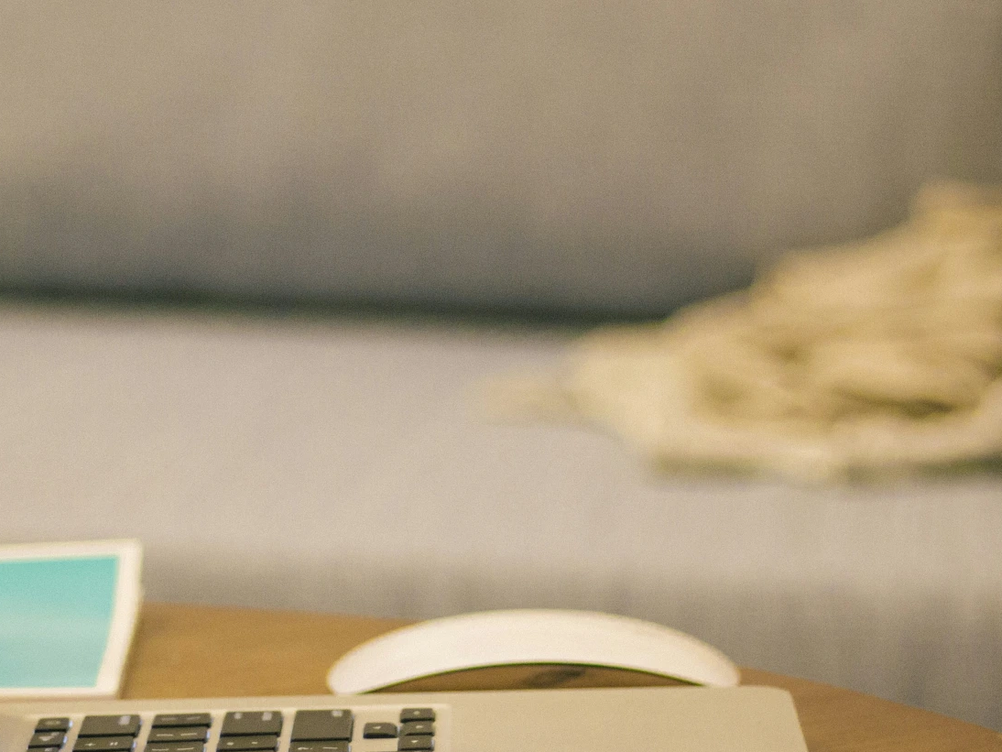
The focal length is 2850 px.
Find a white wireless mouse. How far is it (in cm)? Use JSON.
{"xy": [531, 647], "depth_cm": 73.7}
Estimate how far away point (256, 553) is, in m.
1.04
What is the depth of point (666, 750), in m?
0.68
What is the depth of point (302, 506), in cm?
106.8
